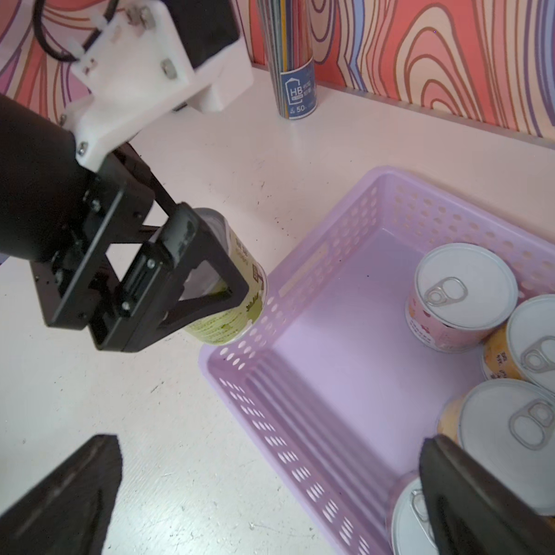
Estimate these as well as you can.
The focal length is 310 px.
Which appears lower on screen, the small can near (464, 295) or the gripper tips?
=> The gripper tips.
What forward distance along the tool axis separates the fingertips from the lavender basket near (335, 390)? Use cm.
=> 16.7
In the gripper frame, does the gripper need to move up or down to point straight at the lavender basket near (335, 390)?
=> down
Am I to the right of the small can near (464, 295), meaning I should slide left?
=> No.
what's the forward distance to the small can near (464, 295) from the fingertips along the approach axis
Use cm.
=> 16.4
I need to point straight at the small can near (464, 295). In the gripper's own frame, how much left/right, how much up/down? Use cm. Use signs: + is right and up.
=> (15.6, -4.1)
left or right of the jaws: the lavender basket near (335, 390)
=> right
